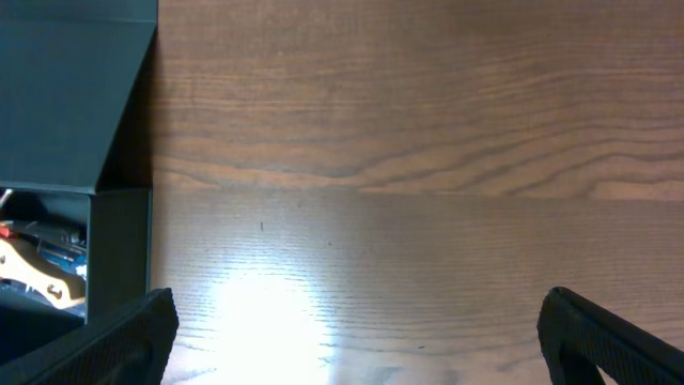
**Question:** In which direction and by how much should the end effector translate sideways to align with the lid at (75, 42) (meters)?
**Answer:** Should be 0.261 meters to the left.

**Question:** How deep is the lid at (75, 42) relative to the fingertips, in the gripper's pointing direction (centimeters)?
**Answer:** 29.4 centimeters more.

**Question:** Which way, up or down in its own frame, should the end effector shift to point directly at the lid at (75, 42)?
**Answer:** Move up.

